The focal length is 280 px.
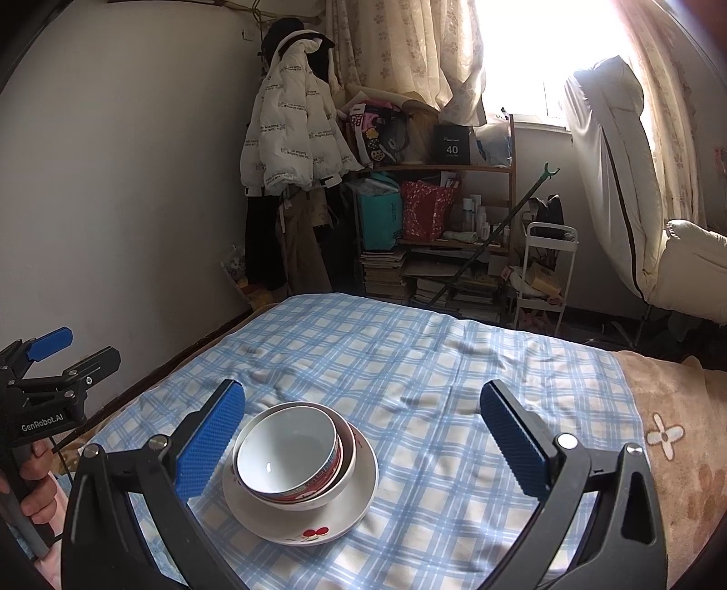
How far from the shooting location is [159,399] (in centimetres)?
41.4

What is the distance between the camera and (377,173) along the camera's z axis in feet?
3.656

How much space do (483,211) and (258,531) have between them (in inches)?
50.35

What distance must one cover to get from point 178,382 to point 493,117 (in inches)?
49.43

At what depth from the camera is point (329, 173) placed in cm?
102.2

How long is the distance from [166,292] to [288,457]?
45.60 inches

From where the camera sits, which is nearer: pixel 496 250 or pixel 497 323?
pixel 496 250

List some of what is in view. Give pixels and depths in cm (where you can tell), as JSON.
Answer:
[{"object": "cluttered wooden shelf", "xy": [436, 227], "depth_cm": 112.1}, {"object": "covered chair", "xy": [636, 182]}, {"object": "small white cart", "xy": [545, 272], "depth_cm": 89.2}, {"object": "beige floral cover", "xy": [673, 431]}, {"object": "checked cloth", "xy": [409, 363], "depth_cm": 46.7}, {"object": "hanging white jacket", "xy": [291, 123], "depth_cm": 84.9}]

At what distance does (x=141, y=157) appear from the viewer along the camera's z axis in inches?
31.28

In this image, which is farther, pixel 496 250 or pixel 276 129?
pixel 496 250

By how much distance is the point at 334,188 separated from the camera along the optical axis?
4.321ft

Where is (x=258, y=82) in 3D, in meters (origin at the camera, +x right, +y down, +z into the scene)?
(-0.592, -1.251, 1.158)

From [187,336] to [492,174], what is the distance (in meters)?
1.665

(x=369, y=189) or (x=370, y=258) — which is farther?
(x=370, y=258)

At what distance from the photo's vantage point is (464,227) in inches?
44.98

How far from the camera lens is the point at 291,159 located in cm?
86.6

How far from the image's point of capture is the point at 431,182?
1050 millimetres

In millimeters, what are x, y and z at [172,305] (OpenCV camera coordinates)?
(-888, 20, 1099)
